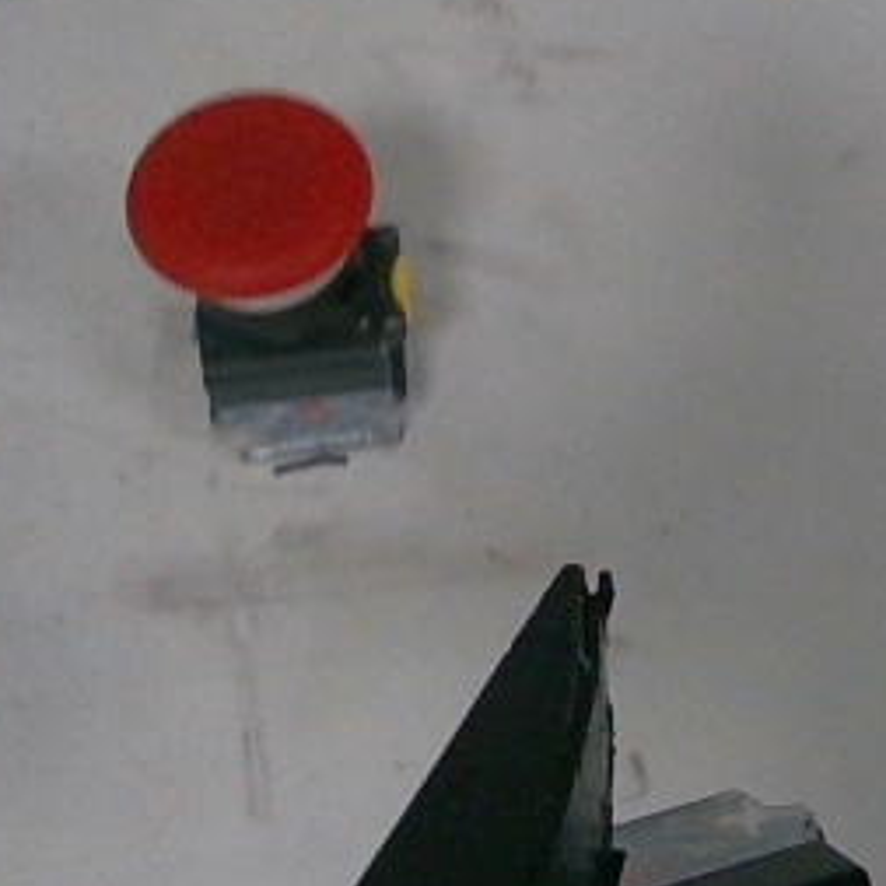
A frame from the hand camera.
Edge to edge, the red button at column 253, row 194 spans 3.8cm.
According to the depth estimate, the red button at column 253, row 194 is 22.0cm from the camera.
